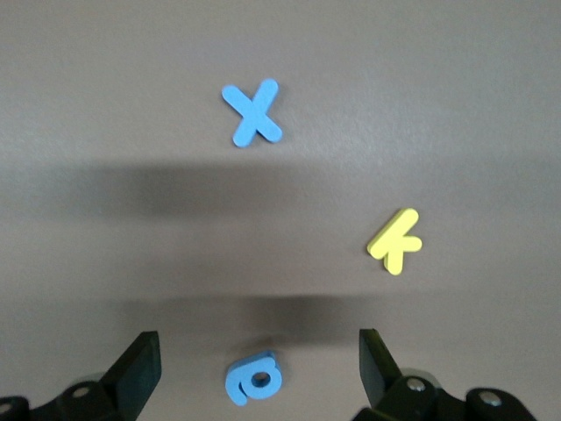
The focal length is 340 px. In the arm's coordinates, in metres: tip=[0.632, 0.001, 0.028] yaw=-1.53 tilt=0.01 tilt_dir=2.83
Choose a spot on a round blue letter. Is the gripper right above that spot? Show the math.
Round blue letter: at (255, 380)
Going straight down, the gripper lands at: (263, 310)
Offset right in the image ≈ -0.006 m
Offset up in the image ≈ -0.043 m
Image right, in the arm's axes = (cos(yaw), sin(yaw)) = (cos(-1.53), sin(-1.53)) = (0.041, -0.999)
Image up, in the arm's axes = (-sin(yaw), cos(yaw)) = (0.999, 0.041)
Move = offset right × image right + offset up × image up = -0.006 × (0.041, -0.999) + (-0.043) × (0.999, 0.041) = (-0.043, 0.004) m
Goal = tip + move = (0.632, 0.001) + (-0.043, 0.004) = (0.589, 0.005) m
Distance to move = √((-0.043)² + 0.004²) = 0.043 m
Lined up (within 0.02 m)? 0.043 ≥ 0.02, so no
